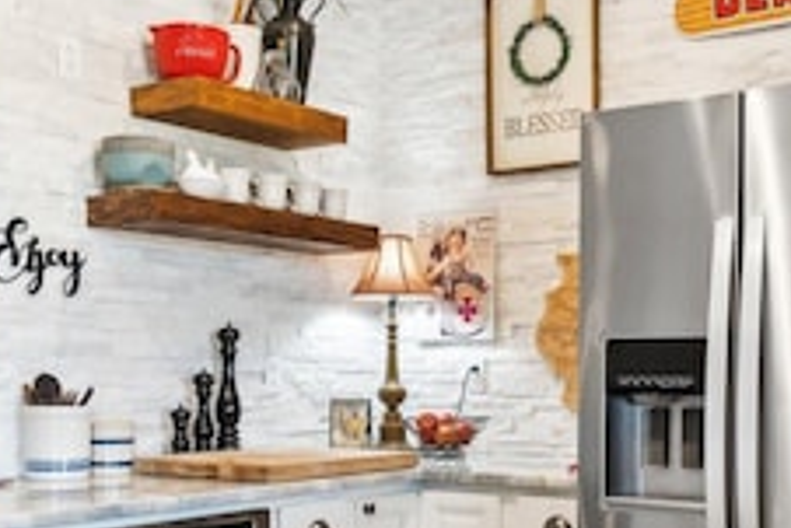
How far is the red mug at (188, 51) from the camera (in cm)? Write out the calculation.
Opposite edges: (147, 50), (241, 54)
True span ≈ 25.8 cm
Span in pixels = sqrt((241 - 147)^2 + (54 - 50)^2) = 94 px
Focal length ≈ 1180 px
Distance = focal length * true span / span in pixels = 1180 * 25.8 / 94 = 323.9 cm
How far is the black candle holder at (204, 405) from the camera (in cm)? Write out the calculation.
Opposite edges: (202, 370), (202, 452)
True span ≈ 24.2 cm
Span in pixels = 452 - 370 = 82 px
Distance = focal length * true span / span in pixels = 1180 * 24.2 / 82 = 348.2 cm
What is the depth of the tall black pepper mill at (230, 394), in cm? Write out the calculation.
Opposite edges: (229, 324), (228, 450)
True span ≈ 37.9 cm
Span in pixels = sqrt((229 - 228)^2 + (450 - 324)^2) = 126 px
Distance = focal length * true span / span in pixels = 1180 * 37.9 / 126 = 354.9 cm
